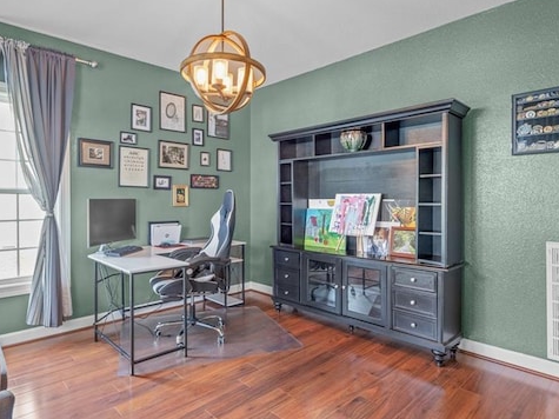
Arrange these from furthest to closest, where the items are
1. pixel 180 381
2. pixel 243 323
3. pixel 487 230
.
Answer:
pixel 243 323 → pixel 487 230 → pixel 180 381

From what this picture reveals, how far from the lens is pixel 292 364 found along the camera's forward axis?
9.10 feet

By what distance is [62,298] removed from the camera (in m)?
3.18

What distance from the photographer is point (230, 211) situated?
3.25m

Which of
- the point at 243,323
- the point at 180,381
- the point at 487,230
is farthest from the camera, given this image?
the point at 243,323

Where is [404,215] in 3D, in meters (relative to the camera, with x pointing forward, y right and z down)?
(3.37, 1.12, 0.06)

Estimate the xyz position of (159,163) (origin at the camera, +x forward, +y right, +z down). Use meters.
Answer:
(3.93, -1.33, -0.51)

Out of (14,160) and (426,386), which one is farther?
(14,160)

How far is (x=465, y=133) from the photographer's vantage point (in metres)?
3.07

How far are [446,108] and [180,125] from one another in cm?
273

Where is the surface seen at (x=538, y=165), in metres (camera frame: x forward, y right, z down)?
(2.73, 1.86, -0.32)

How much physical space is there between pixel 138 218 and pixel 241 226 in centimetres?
149

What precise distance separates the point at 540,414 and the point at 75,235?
3.73 meters

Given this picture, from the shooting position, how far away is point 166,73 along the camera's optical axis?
13.1 feet

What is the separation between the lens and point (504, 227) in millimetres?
2894

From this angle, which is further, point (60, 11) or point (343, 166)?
point (343, 166)

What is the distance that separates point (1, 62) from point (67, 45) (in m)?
0.60

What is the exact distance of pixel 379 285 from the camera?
3.16 metres

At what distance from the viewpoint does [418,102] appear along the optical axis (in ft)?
10.9

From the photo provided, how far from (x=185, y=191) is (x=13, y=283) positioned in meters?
1.86

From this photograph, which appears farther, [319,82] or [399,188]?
[319,82]

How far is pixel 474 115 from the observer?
3014 millimetres

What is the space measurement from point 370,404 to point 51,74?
3580 mm
